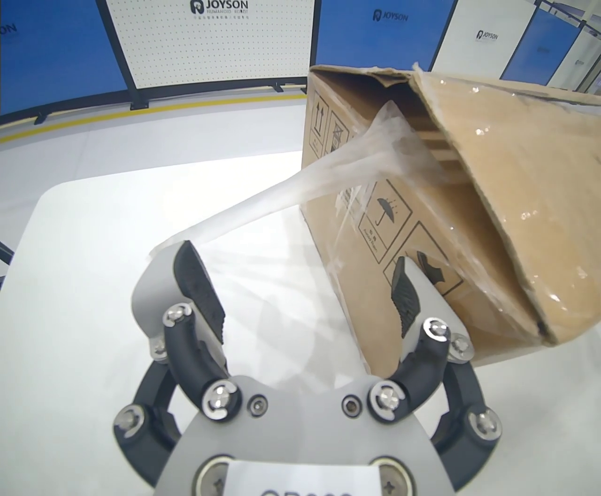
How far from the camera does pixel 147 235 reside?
275mm

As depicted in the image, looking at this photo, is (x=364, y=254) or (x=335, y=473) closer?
(x=335, y=473)

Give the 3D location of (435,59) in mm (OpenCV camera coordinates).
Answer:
(1456, -2138, 2381)

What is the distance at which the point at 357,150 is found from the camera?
129 mm

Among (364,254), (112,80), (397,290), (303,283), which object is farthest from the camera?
(112,80)

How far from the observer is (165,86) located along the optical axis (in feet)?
5.659

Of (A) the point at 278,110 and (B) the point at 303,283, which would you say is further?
(A) the point at 278,110

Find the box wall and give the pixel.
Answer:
[469, 188]

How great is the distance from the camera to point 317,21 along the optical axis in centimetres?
174.3

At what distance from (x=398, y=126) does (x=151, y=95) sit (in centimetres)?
239.5

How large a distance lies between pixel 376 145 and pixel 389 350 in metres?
0.136

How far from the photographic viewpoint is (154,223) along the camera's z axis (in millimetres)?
287

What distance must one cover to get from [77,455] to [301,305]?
221 mm

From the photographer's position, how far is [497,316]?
0.080 meters

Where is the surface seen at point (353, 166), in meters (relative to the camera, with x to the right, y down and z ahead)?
(0.028, -0.048, 0.131)

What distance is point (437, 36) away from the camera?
2.170 m

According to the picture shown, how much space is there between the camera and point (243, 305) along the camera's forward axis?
235 mm

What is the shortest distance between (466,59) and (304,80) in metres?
2.087
